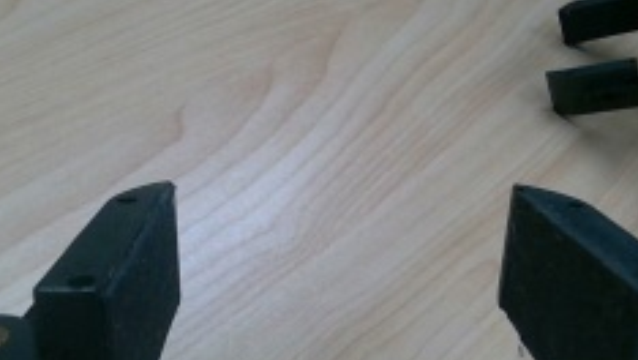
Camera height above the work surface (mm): 179
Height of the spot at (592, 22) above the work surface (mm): 19
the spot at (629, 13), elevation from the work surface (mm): 30
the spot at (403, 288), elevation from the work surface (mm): 0
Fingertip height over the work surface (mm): 88
